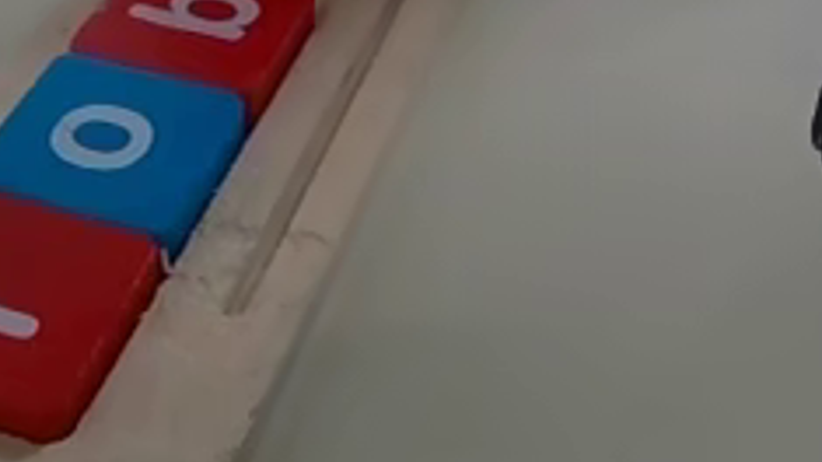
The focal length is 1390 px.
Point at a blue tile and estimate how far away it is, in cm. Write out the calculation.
Location: (113, 145)
Edge pixels: (15, 108), (221, 178)
Size in the image = √((221 - 15)² + (178 - 108)²) = 218 px
True size ≈ 3.2 cm
Depth = focal length × true size / size in the image = 1390 × 3.2 / 218 = 20.4 cm
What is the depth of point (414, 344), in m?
0.184
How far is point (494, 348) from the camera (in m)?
0.183
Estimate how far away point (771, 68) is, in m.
0.233
